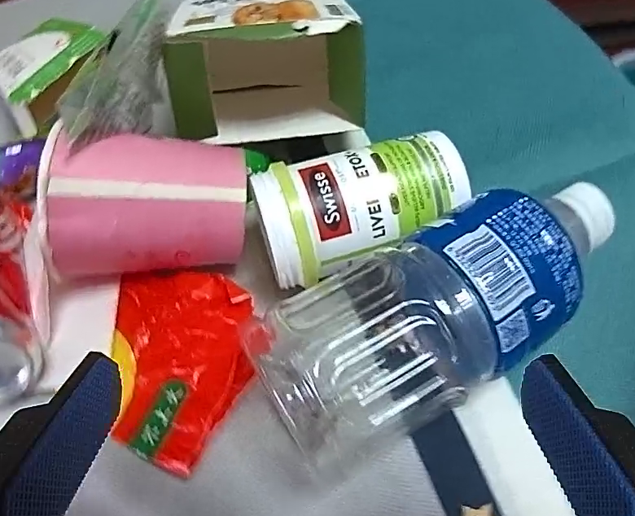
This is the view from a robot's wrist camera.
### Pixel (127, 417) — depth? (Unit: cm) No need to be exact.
19 centimetres

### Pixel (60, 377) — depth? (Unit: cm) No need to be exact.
20 centimetres

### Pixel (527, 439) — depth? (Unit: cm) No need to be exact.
18 centimetres

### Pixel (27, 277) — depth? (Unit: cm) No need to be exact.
20 centimetres

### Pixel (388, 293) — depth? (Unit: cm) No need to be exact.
16 centimetres

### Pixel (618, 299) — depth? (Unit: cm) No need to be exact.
21 centimetres

